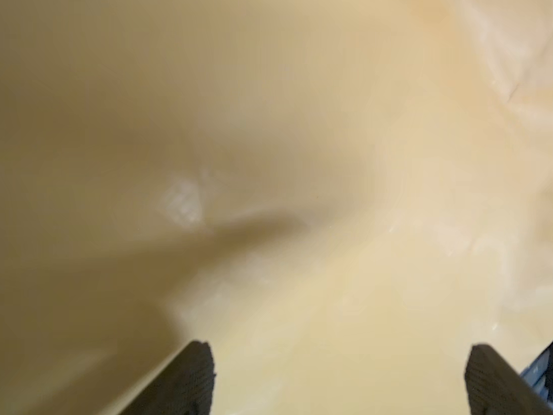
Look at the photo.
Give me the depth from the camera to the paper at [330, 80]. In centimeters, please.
11.2 cm.
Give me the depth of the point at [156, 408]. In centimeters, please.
7.9 cm.
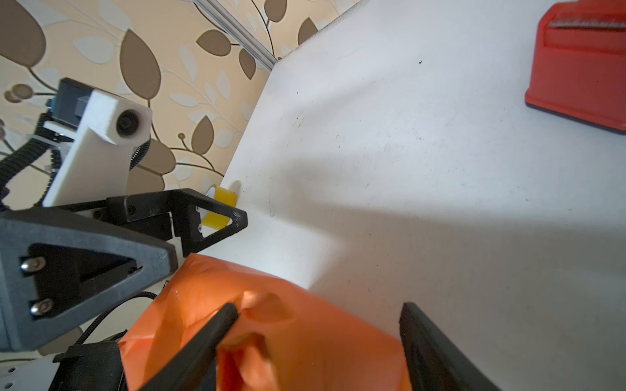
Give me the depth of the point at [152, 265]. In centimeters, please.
12.1 cm.
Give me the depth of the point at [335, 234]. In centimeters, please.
24.9 cm.
